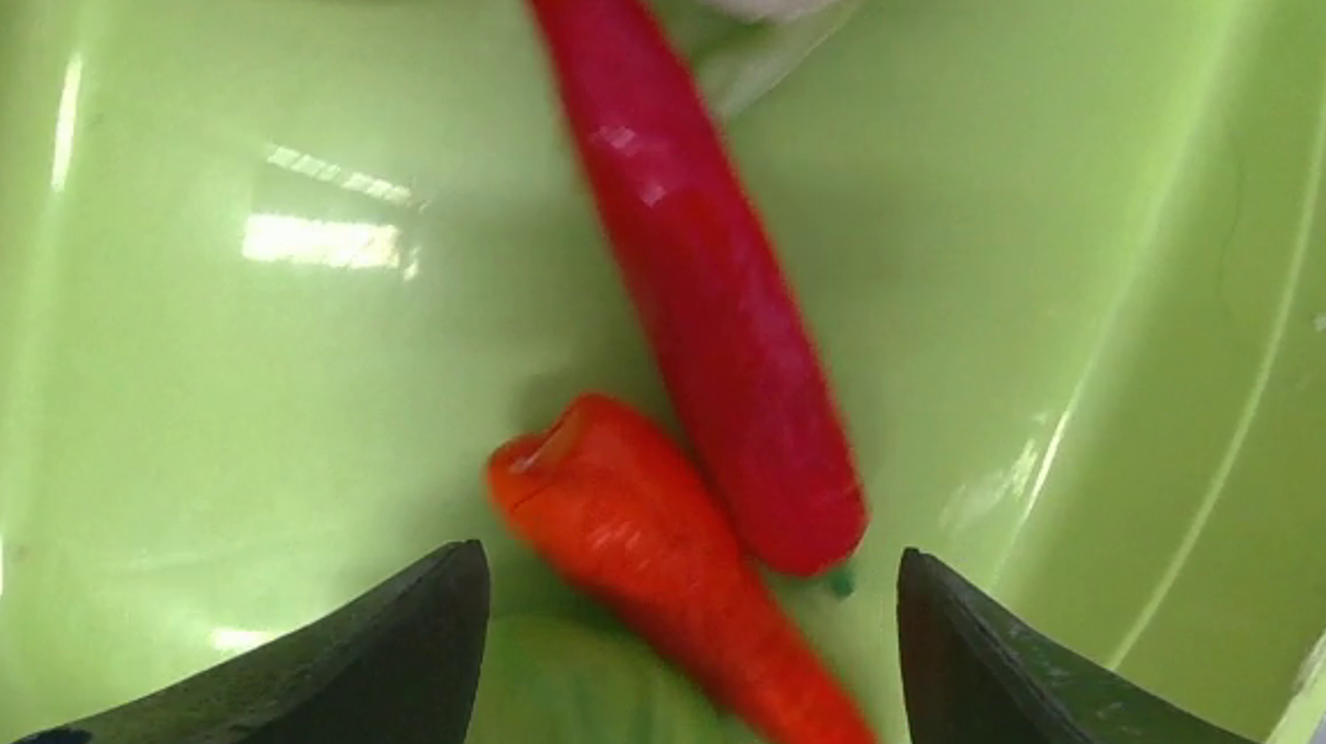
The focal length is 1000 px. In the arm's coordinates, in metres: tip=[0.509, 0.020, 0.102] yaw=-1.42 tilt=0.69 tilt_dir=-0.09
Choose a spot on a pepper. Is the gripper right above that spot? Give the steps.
Pepper: pixel (603, 499)
Where the gripper would land: (656, 492)
Error right in the picture ≈ -0.010 m
Error up in the picture ≈ 0.000 m
Picture right, in the arm's axes = (cos(yaw), sin(yaw)) = (cos(-1.42), sin(-1.42)) = (0.150, -0.989)
Picture up, in the arm's axes = (-sin(yaw), cos(yaw)) = (0.989, 0.150)
Move = error right × picture right + error up × picture up = -0.010 × (0.150, -0.989) + 0.000 × (0.989, 0.150) = (-0.002, 0.010) m
Goal = tip + move = (0.509, 0.020) + (-0.002, 0.010) = (0.507, 0.030) m
Distance to move = √((-0.002)² + 0.010²) = 0.010 m
Lined up (within 0.02 m)? 0.010 < 0.02, so yes
